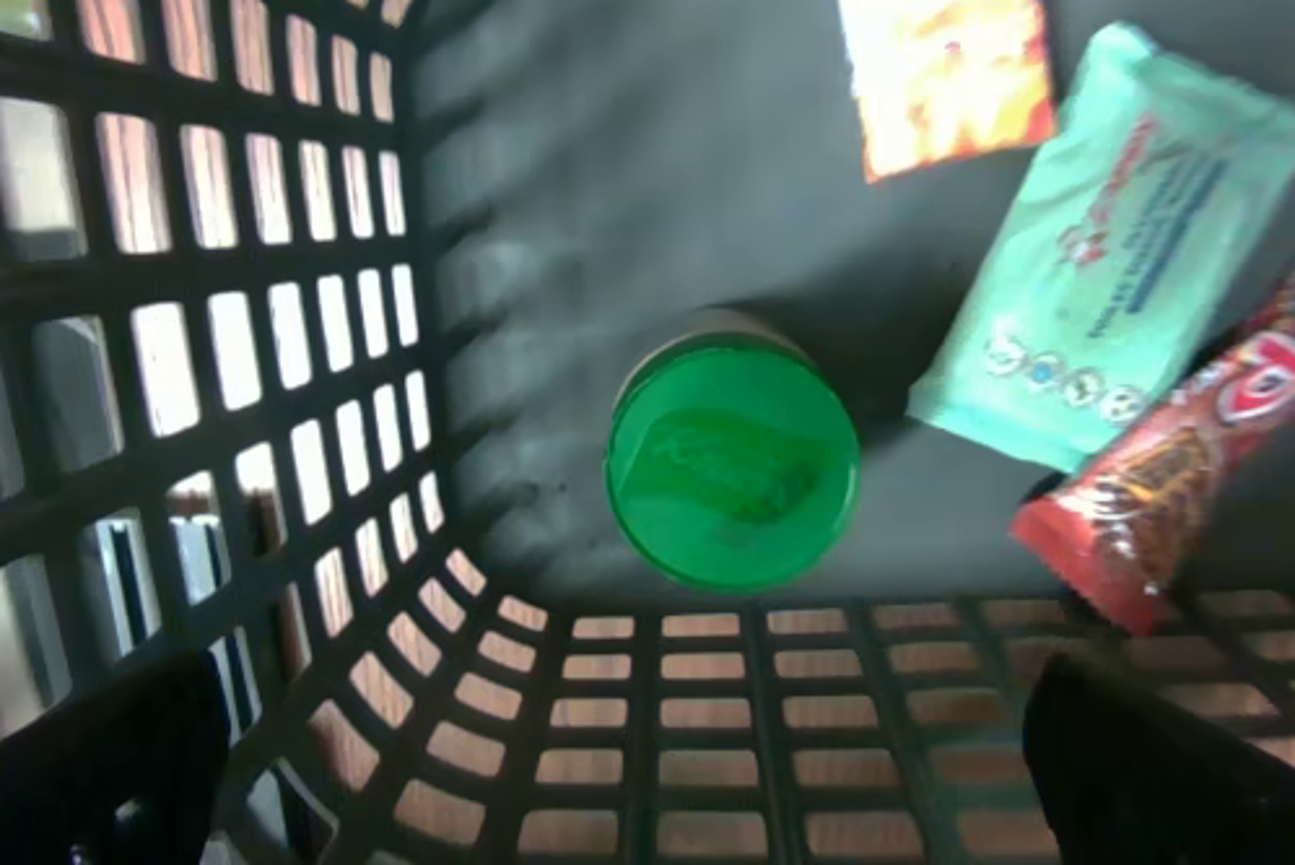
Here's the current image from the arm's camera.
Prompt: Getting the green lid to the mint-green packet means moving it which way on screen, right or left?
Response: Right.

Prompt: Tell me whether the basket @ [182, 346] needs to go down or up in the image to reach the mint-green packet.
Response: Up.

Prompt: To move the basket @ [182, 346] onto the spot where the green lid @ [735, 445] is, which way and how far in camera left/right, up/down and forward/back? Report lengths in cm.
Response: Right 11.8 cm; down 2.2 cm; forward 3.9 cm.

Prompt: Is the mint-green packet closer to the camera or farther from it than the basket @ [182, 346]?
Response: Farther.

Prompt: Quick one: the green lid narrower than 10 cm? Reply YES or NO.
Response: YES.

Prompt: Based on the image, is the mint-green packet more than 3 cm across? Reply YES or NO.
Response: YES.

